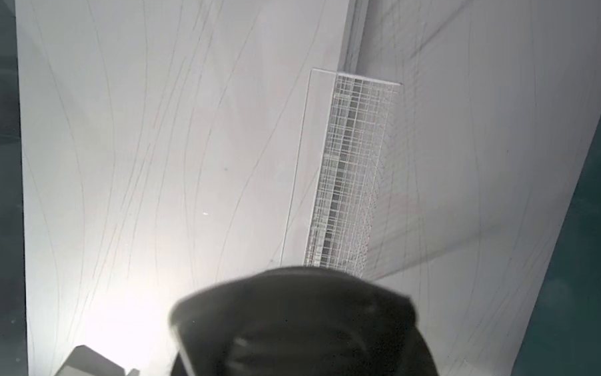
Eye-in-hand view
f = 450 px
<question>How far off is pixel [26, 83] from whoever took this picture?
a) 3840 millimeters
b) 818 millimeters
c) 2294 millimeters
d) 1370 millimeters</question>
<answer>b</answer>
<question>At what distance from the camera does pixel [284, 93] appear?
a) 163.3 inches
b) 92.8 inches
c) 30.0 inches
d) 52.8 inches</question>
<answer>c</answer>
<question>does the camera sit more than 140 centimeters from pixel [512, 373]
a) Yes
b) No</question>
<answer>b</answer>
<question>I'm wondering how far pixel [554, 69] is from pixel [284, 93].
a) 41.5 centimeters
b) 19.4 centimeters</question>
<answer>a</answer>
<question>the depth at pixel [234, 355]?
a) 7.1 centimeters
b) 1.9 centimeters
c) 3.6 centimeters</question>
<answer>a</answer>
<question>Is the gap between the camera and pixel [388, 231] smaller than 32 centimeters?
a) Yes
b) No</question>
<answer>b</answer>
